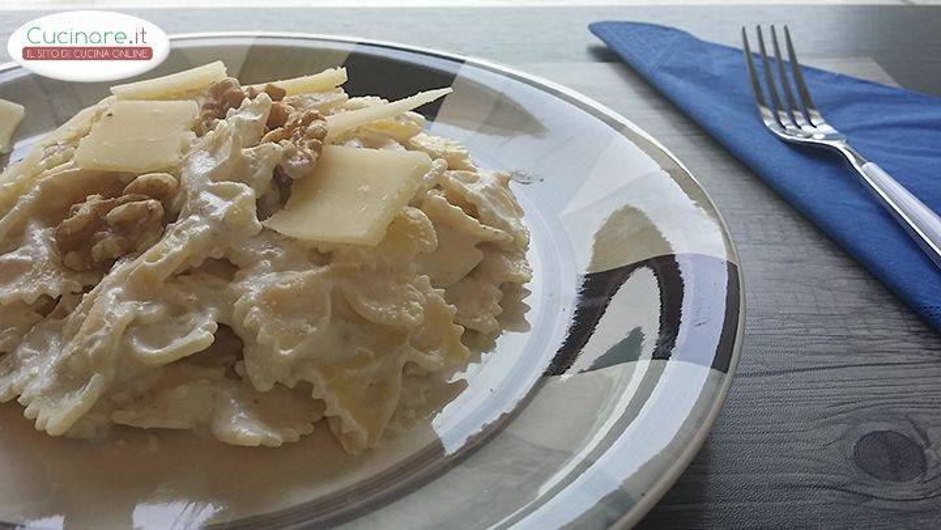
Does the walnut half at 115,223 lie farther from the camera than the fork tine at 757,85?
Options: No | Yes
No
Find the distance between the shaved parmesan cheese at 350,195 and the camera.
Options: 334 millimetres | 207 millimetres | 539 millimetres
334 millimetres
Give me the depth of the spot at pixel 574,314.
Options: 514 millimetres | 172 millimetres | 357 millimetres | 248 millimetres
357 millimetres
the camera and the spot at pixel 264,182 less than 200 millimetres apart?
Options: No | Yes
No
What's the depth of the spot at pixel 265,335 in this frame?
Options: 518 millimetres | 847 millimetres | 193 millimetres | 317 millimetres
317 millimetres
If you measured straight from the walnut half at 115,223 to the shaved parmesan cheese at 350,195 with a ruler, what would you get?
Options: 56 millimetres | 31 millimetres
56 millimetres
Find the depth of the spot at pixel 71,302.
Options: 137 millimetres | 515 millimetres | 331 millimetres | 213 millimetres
331 millimetres
